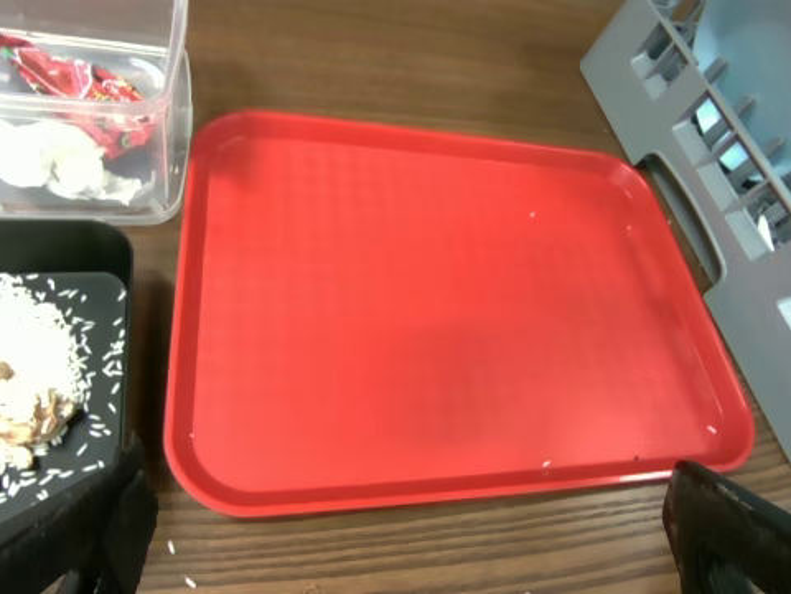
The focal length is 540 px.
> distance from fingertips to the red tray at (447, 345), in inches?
11.0 inches.
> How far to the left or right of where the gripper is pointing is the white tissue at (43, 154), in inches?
Left: 8.5 inches.
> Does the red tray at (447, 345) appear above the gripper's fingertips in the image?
Yes.
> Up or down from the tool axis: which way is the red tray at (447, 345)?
Down.
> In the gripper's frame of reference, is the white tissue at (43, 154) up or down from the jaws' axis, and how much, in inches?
Up: 0.4 inches.
